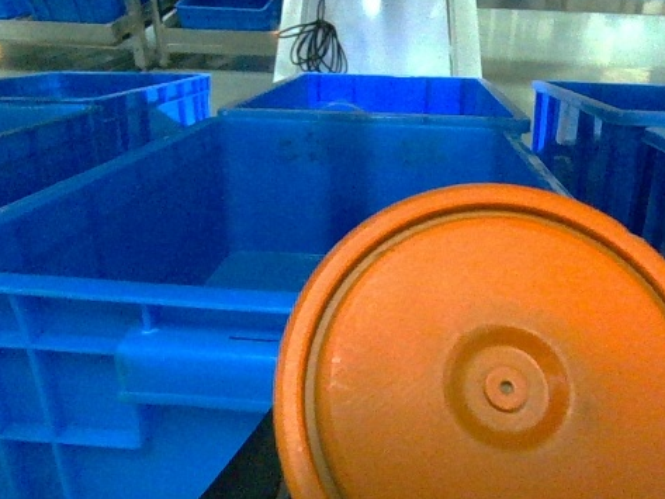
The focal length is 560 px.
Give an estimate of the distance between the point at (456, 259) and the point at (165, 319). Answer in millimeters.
185 mm

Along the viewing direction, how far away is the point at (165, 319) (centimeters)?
22.7 cm

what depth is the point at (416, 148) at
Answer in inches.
23.6 in

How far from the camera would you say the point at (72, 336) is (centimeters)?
23.8 cm

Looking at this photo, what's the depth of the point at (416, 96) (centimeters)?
103.4 cm

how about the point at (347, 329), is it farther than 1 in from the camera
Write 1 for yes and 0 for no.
1

